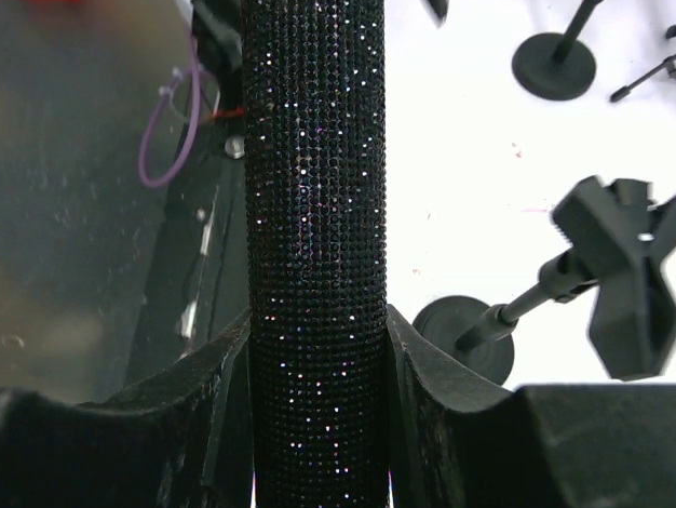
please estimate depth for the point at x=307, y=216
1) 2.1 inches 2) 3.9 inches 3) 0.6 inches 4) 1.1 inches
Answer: 2)
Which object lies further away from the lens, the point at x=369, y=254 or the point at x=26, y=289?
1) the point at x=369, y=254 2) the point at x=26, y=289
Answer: 2)
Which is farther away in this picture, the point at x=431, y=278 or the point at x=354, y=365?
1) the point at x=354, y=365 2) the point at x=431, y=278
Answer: 2)
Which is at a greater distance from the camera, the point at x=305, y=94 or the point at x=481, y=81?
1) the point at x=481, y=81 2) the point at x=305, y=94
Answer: 1)
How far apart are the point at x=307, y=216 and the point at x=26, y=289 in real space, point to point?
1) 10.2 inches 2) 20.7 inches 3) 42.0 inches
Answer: 2)
